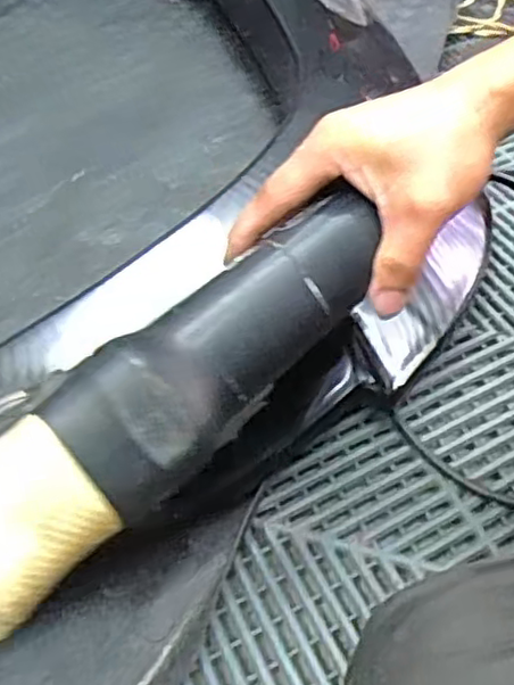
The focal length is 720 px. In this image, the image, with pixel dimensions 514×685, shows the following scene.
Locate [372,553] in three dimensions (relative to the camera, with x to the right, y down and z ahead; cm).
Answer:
(7.2, 12.8, 45.7)

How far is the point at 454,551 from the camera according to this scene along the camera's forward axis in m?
0.456

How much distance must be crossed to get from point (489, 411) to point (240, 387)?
25.8 centimetres

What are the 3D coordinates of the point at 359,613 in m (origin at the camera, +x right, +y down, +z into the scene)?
(0.061, 0.157, 0.439)

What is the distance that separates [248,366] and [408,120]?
146 mm

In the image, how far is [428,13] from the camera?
0.876 m

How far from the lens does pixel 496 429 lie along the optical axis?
1.668 feet

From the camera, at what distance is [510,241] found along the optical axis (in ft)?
2.048

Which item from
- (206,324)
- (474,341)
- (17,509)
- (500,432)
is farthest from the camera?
(474,341)

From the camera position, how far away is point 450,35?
0.844 metres

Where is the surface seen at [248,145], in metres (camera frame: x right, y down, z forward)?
(-0.009, -0.206, 0.738)

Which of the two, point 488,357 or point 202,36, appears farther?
point 202,36

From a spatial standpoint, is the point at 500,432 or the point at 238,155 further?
the point at 238,155

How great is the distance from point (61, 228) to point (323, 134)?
0.380m

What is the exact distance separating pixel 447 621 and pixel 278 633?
0.157m

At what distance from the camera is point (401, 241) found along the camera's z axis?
1.128 feet

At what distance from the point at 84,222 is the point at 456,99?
410 mm

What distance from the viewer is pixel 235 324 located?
1.090 feet

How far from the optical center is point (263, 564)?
45.8cm

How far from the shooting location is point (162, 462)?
0.988 ft

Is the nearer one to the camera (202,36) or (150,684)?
(150,684)

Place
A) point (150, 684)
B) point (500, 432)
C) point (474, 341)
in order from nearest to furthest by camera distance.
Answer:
point (150, 684)
point (500, 432)
point (474, 341)

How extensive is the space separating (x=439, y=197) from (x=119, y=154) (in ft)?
1.530
